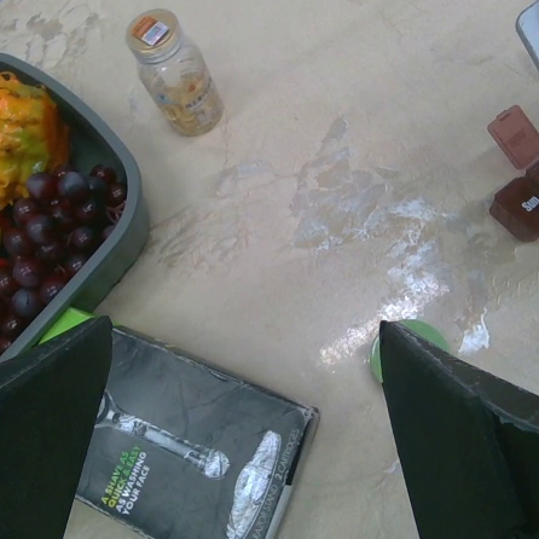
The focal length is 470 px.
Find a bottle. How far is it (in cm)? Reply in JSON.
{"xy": [174, 74], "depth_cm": 34.3}
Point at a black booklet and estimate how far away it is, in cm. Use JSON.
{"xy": [196, 451], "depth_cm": 26.6}
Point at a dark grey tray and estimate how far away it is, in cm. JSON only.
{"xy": [83, 125], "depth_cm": 37.4}
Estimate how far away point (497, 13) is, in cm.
39.1
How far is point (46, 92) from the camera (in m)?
0.37
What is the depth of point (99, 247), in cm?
31.0
